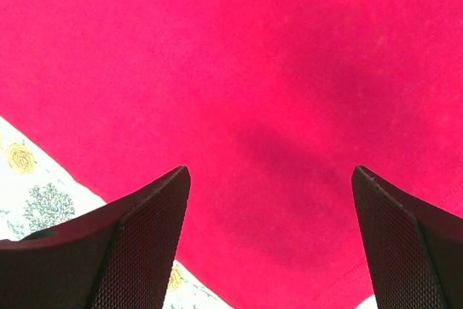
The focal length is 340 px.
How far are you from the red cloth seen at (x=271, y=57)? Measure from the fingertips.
78 mm.
